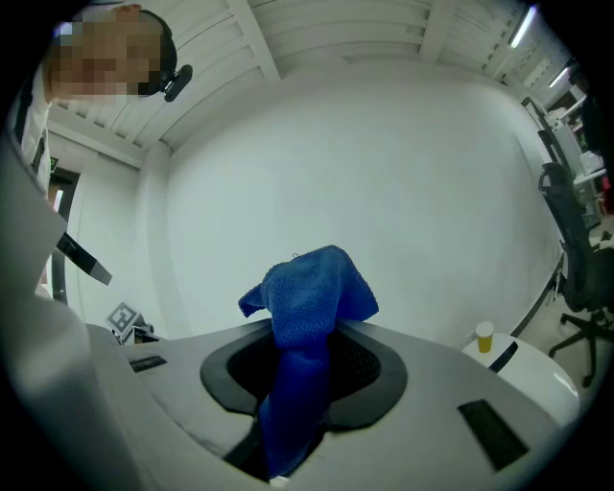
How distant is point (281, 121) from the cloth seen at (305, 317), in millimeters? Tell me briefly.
About 1468 mm apart.
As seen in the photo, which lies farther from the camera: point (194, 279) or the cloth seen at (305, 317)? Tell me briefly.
Point (194, 279) is the more distant one.
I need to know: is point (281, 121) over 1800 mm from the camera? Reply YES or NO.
NO
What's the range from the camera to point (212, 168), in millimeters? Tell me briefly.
Roughly 1087 mm.
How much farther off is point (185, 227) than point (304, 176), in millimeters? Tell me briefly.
About 142 mm further away.
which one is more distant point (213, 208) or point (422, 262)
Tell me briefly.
Point (213, 208) is more distant.
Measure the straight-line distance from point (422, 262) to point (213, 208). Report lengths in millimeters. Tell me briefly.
My estimate is 1572 mm.
